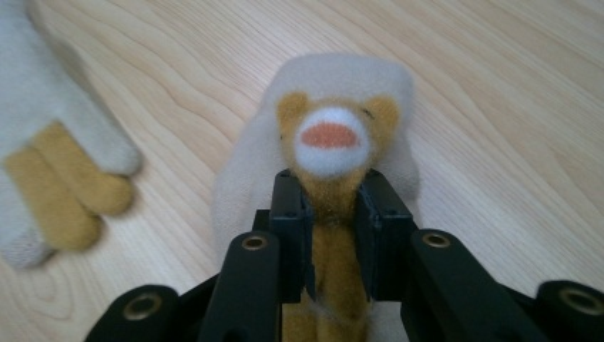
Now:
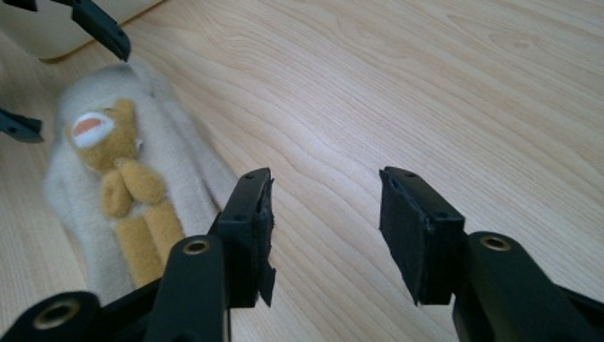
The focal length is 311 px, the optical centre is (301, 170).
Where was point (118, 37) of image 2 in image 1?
moved
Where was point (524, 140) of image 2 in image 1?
[418, 74]
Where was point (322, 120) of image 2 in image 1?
[211, 48]
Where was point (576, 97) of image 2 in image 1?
[474, 30]
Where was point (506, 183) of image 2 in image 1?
hidden
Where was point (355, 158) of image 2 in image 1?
[242, 92]
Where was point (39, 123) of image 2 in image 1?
moved
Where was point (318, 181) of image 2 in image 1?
[199, 116]
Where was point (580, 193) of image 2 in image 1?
[459, 128]
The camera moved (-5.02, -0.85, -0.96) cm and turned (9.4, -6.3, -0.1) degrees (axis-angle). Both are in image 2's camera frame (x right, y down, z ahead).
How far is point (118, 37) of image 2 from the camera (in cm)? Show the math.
In image 1: it moved, so can't triangulate
Depth by eye ~ 20.5 cm
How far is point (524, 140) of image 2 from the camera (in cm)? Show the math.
In image 1: (418, 74)
Lens distortion: small
Corrected for the turn = (418, 74) rotated by (-9.4, 6.3, 0.1) degrees = (454, 125)
Parallax in x = 454 - 524 = -70 px
Pixels from centre = 454 - 301 = 153 px
Depth = (focal length * move right - pixels from centre * move ahead) / parallax = (311 * (-5.02) - 153 * (-0.96)) / (-70) = (-1561.22 - (-146.88)) / (-70) = -1414.34 / (-70) = 20.2 cm
